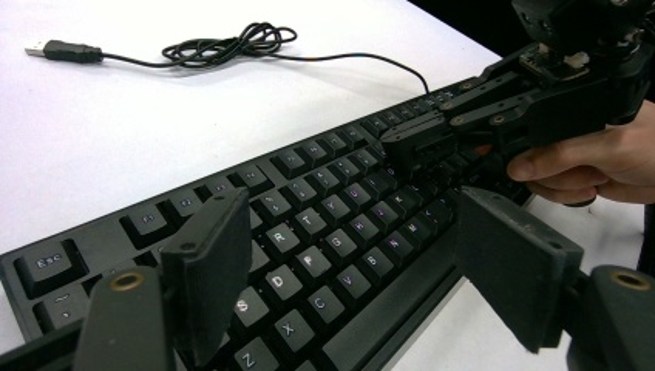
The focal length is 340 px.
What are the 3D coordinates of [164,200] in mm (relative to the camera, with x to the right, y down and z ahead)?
(-79, 7, 162)

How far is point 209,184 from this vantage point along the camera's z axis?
6.84 inches

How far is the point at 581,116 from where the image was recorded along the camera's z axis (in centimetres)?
17.0

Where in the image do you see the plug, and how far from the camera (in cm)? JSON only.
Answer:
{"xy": [62, 51], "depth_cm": 23.8}

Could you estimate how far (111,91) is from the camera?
23.5 centimetres

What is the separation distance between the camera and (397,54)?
415 mm

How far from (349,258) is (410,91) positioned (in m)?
0.241

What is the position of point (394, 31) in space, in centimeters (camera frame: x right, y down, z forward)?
(9.4, -21.5, 46.8)

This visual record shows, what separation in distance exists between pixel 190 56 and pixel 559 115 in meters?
0.258

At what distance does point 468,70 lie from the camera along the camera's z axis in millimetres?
442

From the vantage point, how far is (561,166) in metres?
0.193

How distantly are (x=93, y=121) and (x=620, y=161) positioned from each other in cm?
31.5

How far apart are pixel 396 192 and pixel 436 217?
2.9cm

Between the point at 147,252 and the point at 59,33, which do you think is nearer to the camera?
the point at 147,252

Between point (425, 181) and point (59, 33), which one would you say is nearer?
point (425, 181)

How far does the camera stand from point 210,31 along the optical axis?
33.1cm

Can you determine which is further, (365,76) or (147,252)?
(365,76)

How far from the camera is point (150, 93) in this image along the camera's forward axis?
24.5cm
